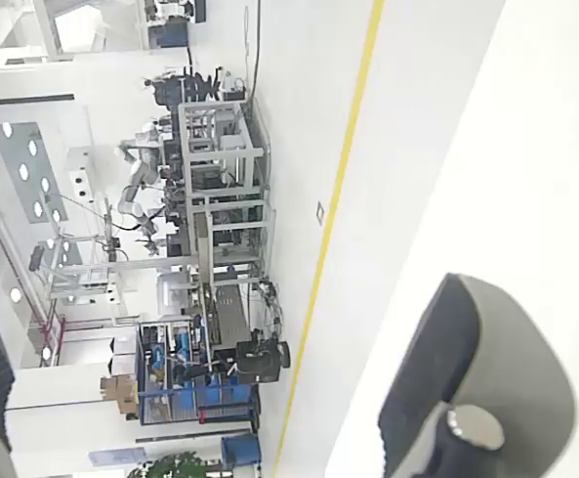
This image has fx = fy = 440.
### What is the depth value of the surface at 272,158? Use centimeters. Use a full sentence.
In this image, the depth of the surface at 272,158 is roughly 400.0 centimeters.

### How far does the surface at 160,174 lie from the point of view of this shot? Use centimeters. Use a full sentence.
In this image, the depth of the surface at 160,174 is roughly 412.9 centimeters.

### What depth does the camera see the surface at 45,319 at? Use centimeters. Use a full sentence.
The camera sees the surface at 45,319 at a depth of 668.7 centimeters.

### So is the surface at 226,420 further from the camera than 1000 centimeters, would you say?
No

